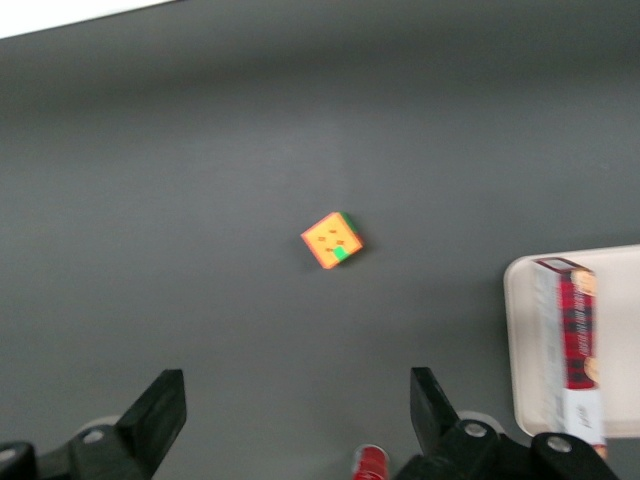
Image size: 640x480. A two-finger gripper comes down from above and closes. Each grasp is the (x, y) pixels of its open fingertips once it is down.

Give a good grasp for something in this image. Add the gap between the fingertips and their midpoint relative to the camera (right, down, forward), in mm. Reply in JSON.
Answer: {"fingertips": [[534, 350], [600, 344]], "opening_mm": 77, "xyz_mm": [308, 129, 486]}

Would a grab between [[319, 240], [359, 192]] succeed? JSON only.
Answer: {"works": false, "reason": "finger_hits_object"}

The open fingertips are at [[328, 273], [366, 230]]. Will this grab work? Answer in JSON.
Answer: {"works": true}

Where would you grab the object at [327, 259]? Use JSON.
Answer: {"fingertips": [[312, 253], [357, 222]]}

